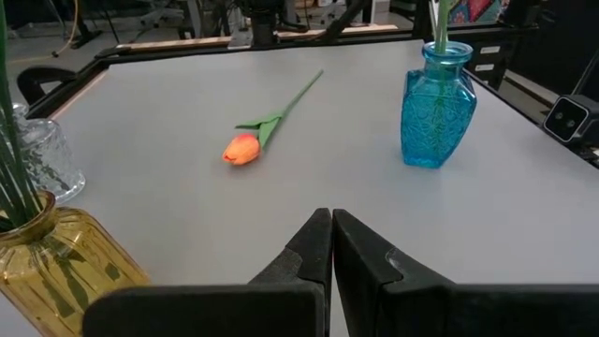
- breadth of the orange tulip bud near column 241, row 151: 3.8 cm.
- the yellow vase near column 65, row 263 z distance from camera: 17.2 cm.
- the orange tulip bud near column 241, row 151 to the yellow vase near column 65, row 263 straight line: 19.8 cm.
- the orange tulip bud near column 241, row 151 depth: 34.2 cm.
